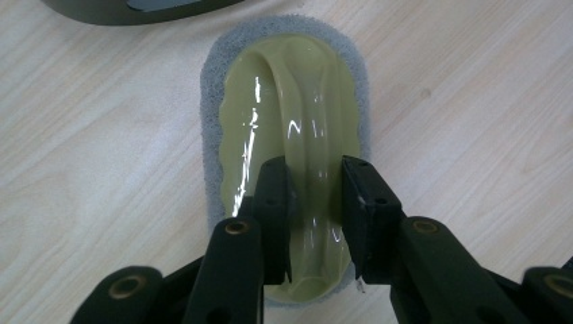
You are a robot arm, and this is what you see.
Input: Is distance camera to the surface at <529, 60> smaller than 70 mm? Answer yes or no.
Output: no
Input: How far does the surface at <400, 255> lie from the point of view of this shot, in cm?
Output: 7.3 cm
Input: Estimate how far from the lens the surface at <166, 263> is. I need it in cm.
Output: 15.8 cm
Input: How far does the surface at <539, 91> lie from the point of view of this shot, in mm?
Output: 176 mm
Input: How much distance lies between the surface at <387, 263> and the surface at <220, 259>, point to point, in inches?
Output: 1.8 in
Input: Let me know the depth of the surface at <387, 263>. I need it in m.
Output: 0.080 m
